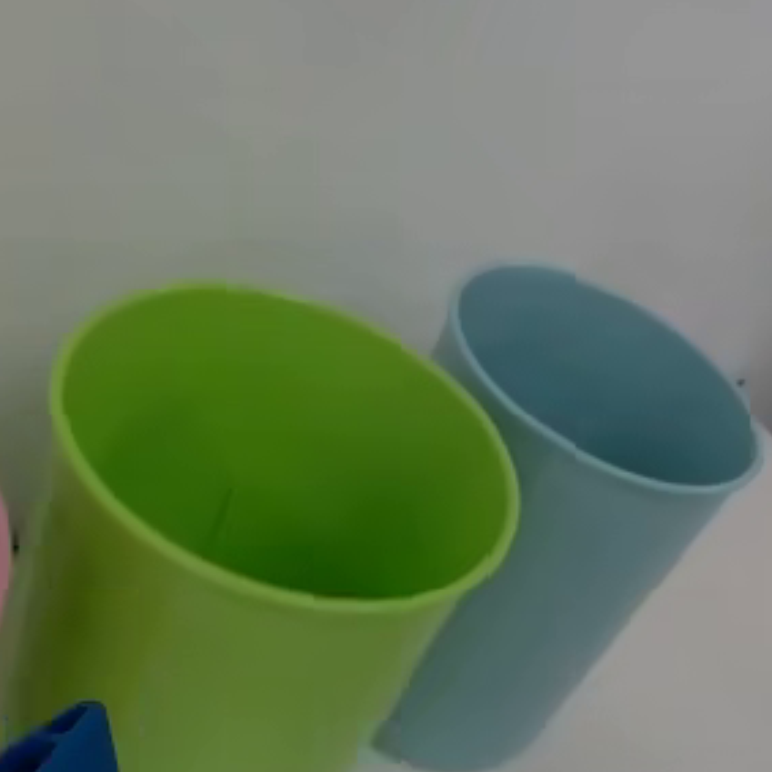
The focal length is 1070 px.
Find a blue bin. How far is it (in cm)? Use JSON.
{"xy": [598, 388], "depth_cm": 58.8}
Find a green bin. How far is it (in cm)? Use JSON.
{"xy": [246, 544], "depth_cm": 48.8}
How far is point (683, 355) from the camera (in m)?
0.558
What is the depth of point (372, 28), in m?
0.482
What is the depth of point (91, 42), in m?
0.403
